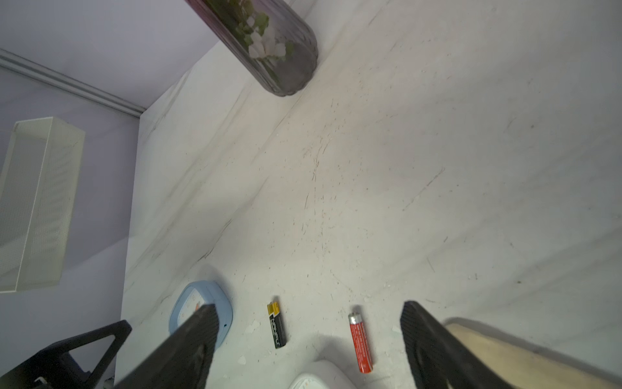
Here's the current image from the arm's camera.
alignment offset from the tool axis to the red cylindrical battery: right by 2.1 inches, down by 5.3 inches
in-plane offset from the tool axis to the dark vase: left by 2.2 inches, up by 5.2 inches
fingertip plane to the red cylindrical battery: 2.9 inches
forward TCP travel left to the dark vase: 9.5 inches
